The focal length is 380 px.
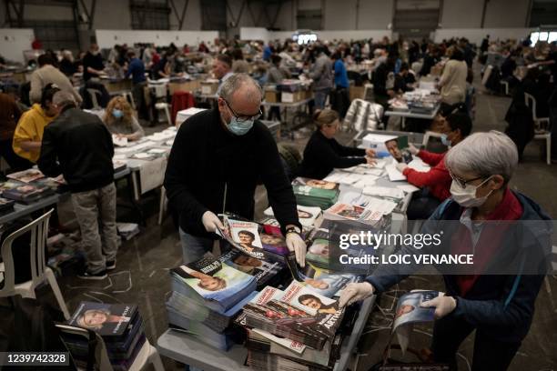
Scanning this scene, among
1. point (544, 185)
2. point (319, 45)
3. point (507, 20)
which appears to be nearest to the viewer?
point (544, 185)

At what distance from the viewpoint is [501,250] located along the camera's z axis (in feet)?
4.50

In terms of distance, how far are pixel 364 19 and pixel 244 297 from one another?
89.3 ft

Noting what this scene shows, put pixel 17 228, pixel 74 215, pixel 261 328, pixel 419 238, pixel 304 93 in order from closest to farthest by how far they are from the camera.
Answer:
pixel 261 328
pixel 419 238
pixel 17 228
pixel 74 215
pixel 304 93

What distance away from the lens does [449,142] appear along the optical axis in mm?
3555

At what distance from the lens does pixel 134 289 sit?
3.25 m

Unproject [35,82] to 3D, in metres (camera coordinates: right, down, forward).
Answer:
(-3.49, -1.48, 5.44)

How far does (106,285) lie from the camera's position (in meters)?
3.31

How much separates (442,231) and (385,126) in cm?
598

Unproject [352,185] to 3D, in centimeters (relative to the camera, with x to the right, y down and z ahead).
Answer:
(62, 0, 319)

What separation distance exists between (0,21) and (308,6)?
1942cm

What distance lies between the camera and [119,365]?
5.78ft

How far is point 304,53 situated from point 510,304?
14.1 m

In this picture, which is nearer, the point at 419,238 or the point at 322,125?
the point at 419,238

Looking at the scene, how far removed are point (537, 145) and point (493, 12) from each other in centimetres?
1934

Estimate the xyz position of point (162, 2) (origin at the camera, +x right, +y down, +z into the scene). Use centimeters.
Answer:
(-621, -982, 2030)

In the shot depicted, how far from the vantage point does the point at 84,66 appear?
32.2 ft

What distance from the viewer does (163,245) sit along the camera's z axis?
3.94m

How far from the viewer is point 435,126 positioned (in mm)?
5195

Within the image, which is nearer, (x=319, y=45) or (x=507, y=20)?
(x=319, y=45)

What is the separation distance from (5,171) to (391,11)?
24.9m

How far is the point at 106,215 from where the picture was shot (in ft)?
11.1

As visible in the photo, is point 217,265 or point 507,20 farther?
point 507,20
